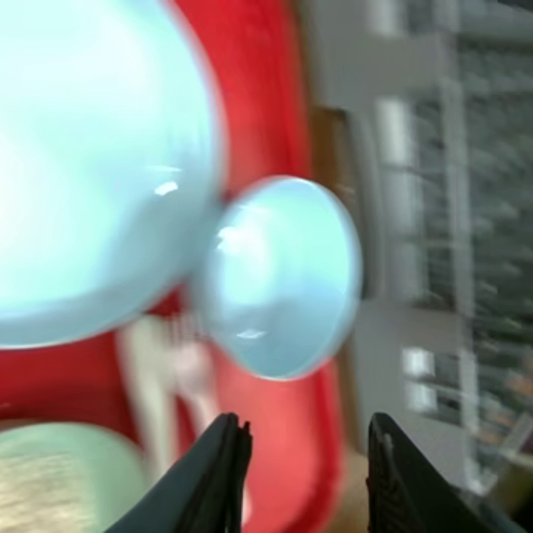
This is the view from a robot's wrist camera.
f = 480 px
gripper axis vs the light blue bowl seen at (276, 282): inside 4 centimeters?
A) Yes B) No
B) No
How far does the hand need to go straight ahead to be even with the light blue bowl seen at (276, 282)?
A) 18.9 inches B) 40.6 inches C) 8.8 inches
C) 8.8 inches
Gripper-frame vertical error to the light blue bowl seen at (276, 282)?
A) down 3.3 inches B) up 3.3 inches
A) down 3.3 inches
